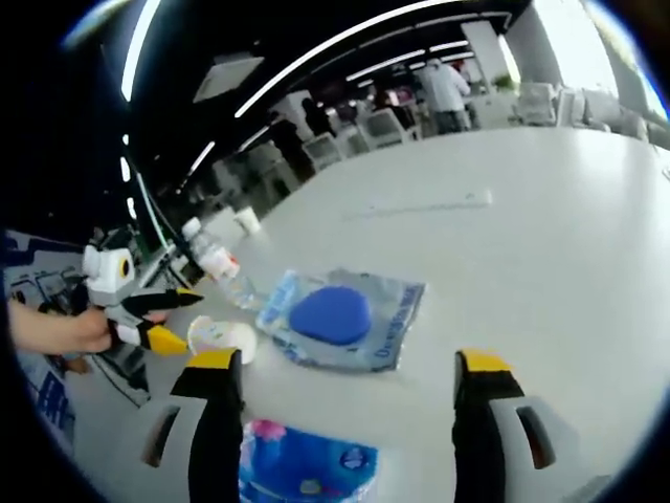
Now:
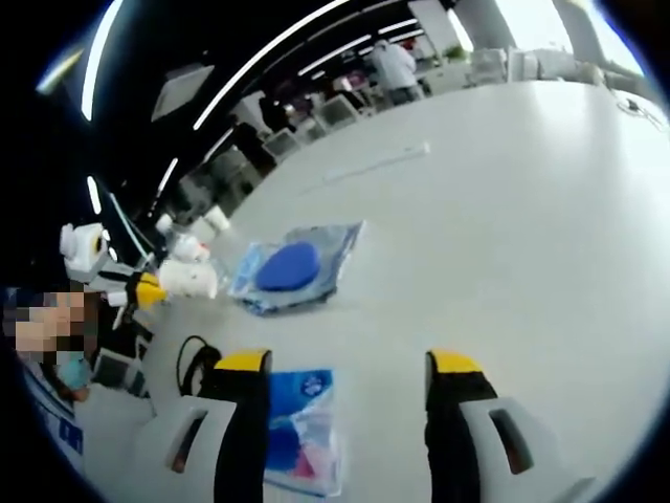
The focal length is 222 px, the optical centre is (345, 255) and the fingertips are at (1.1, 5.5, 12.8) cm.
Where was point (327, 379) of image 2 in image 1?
[370, 458]
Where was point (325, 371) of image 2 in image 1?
[369, 449]
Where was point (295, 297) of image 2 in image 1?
[341, 357]
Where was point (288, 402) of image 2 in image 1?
[321, 468]
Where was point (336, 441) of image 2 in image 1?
out of view
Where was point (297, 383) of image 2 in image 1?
[335, 452]
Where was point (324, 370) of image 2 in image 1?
[368, 447]
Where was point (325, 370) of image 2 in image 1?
[370, 448]
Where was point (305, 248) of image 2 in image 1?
[352, 296]
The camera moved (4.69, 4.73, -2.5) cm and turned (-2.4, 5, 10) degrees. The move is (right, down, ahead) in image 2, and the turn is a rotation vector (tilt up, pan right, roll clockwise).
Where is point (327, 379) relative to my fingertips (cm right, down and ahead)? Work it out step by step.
Same point in image 1: (370, 458)
Lens distortion: too large to triangulate
Depth ≈ 14.4 cm
Right of the camera ≈ -1.3 cm
Down from the camera ≈ 9.1 cm
From the fingertips = (right, down, depth) - fingertips = (-1.3, 9.1, 14.4) - (1.1, 5.5, 12.8) = (-2.4, 3.6, 1.6) cm
Is that point where the fingertips would close? no
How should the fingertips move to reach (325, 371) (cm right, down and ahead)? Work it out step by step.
Same point in image 1: (369, 449)
Lens distortion: too large to triangulate
Depth ≈ 15.0 cm
Right of the camera ≈ -1.5 cm
Down from the camera ≈ 8.7 cm
From the fingertips = (right, down, depth) - fingertips = (-1.5, 8.7, 15.0) - (1.1, 5.5, 12.8) = (-2.6, 3.2, 2.2) cm
Is that point where the fingertips would close? no
